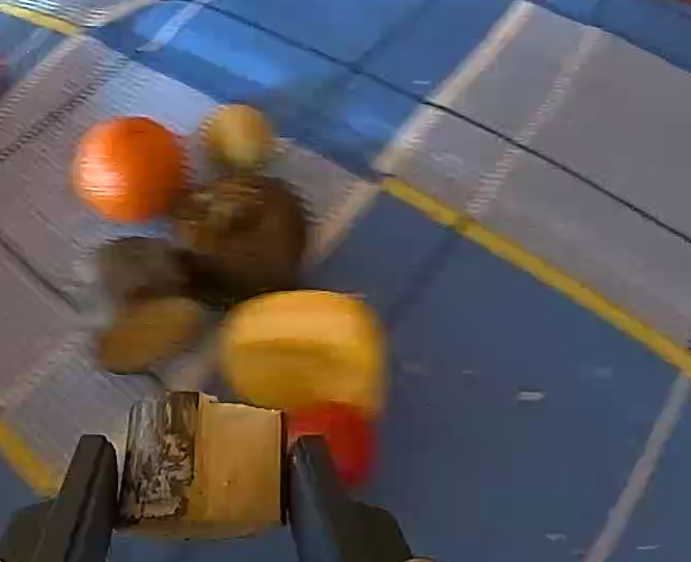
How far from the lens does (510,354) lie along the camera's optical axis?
0.196m

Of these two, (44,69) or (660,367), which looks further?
(44,69)

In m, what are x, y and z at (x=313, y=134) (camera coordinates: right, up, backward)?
(-0.011, 0.057, -0.248)

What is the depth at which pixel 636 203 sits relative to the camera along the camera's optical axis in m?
0.228

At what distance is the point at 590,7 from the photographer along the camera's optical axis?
0.298 meters

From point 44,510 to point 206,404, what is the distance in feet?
0.122

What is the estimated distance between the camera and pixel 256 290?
19.3 cm

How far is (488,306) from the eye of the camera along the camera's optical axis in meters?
0.206

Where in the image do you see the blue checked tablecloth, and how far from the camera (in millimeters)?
[576,202], 229 millimeters

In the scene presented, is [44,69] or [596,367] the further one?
[44,69]

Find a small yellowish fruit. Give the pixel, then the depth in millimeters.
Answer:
(237, 135), 223 millimeters

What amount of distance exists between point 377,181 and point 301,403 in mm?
94

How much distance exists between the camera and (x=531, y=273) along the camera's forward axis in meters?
0.212

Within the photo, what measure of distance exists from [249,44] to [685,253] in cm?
20.7

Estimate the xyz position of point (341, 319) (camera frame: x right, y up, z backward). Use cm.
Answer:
(-0.1, -1.0, -17.1)

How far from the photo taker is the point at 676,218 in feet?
0.732

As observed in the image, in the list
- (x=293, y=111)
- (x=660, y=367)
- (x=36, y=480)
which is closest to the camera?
(x=36, y=480)

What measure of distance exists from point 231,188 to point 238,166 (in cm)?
2.6

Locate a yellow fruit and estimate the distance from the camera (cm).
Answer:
[302,347], 17.2 cm

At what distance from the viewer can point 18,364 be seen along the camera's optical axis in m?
0.190
